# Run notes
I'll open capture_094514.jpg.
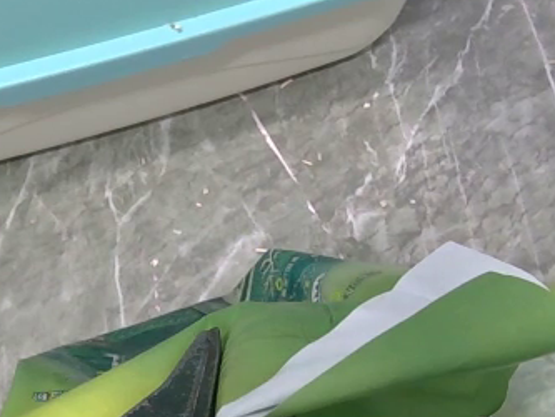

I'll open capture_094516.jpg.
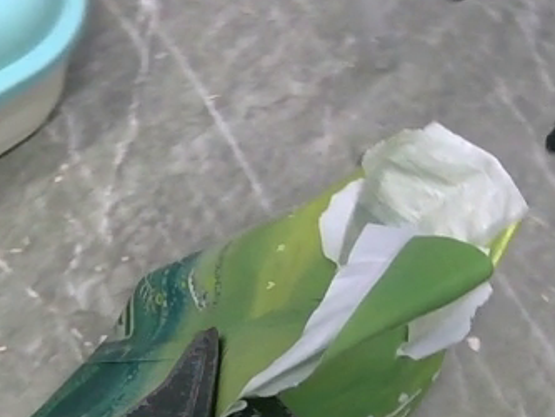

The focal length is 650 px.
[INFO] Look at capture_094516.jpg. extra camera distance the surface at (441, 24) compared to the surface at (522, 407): 16 cm
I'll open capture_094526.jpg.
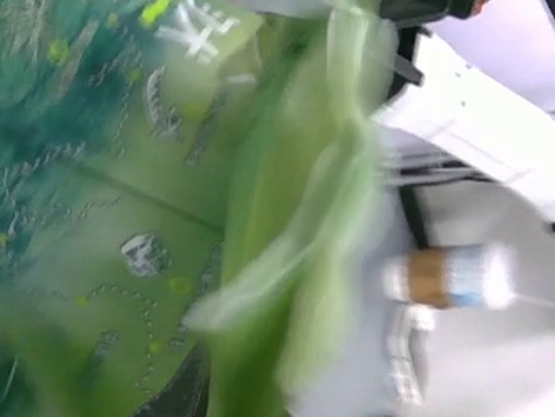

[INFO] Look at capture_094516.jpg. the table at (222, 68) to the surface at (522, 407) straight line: 33 cm
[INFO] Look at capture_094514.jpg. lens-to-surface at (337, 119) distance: 44 cm
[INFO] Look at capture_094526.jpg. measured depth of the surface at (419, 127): 49 cm
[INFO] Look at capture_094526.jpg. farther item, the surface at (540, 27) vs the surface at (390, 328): the surface at (390, 328)
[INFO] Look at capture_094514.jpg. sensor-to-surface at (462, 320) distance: 12 cm
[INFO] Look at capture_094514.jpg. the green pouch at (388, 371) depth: 10 cm
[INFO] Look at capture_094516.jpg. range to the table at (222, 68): 52 cm
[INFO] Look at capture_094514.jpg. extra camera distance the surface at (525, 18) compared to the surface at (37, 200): 6 cm
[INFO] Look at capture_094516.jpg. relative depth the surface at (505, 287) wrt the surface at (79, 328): 6 cm
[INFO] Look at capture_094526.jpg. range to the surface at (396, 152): 85 cm
